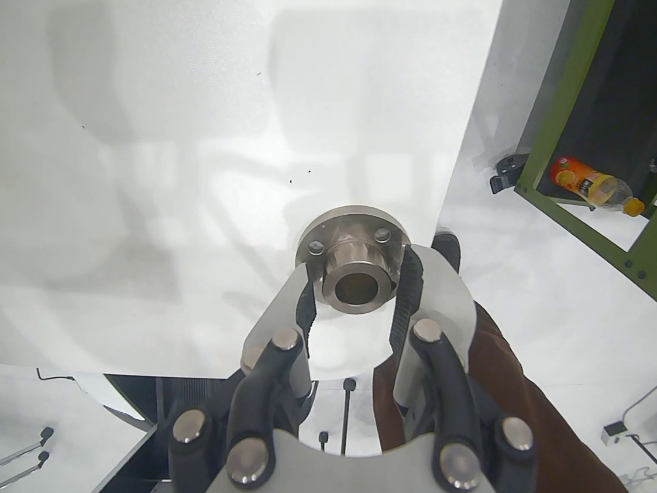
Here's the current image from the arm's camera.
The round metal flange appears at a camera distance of 4.4 inches.
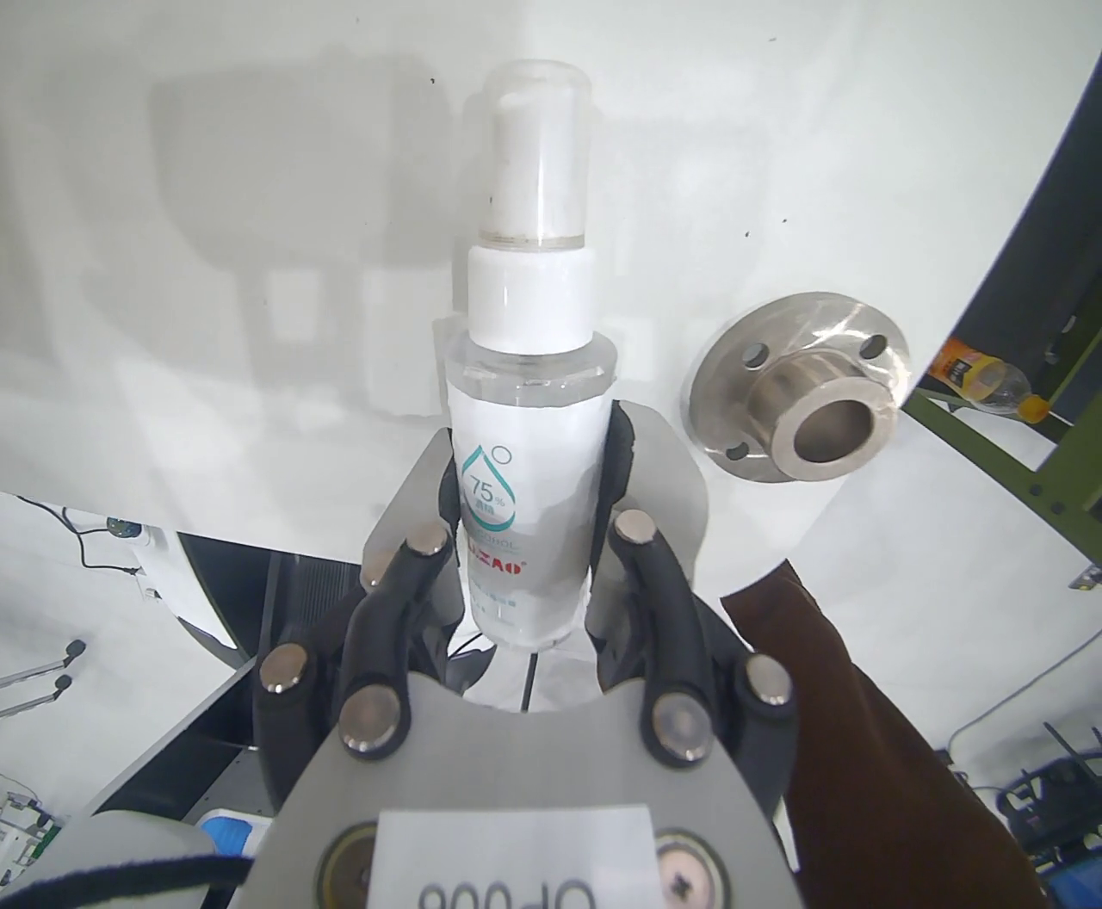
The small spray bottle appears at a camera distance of 3.4 inches.
